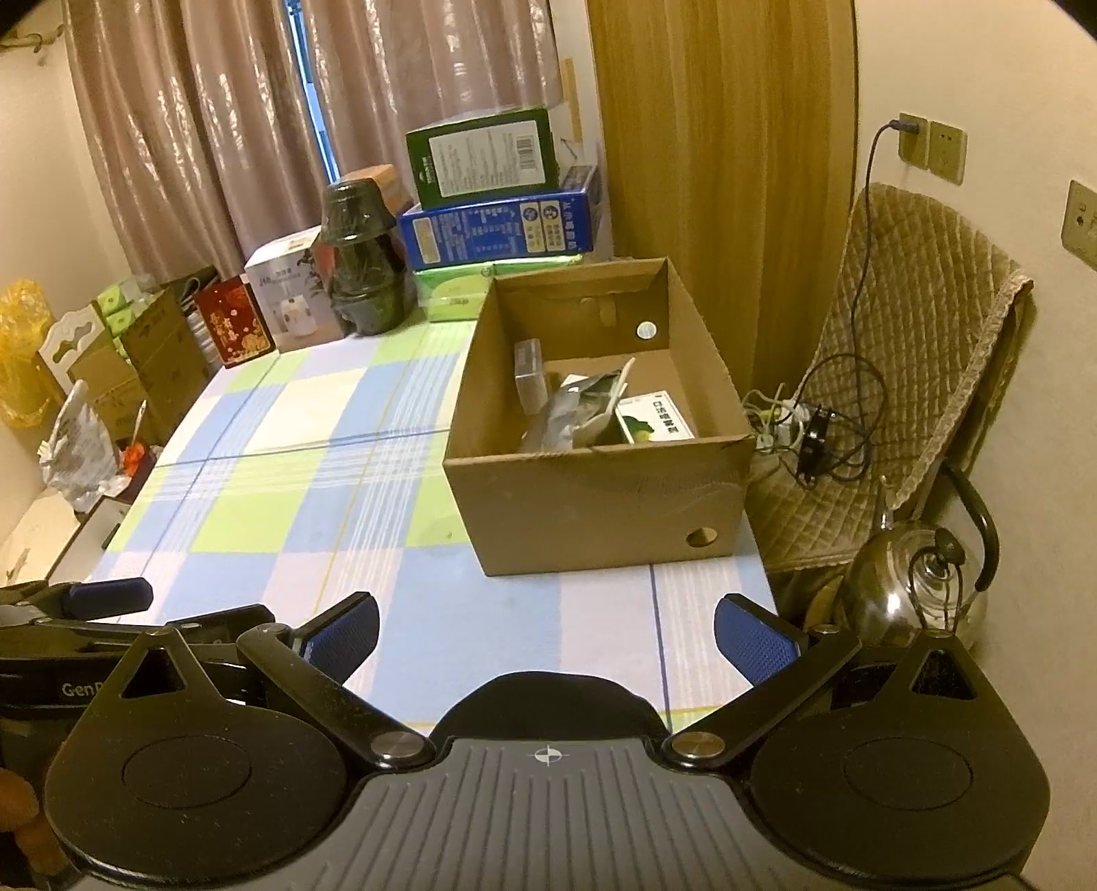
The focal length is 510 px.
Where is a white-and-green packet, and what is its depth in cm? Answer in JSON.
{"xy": [655, 422], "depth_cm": 44.6}
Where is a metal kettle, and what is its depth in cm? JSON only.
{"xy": [912, 583], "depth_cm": 50.2}
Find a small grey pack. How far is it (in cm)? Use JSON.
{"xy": [530, 370], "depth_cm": 53.8}
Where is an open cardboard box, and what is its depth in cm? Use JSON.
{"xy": [589, 506], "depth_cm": 36.2}
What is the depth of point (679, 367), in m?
0.576
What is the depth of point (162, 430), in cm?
112.6
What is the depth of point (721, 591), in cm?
37.9
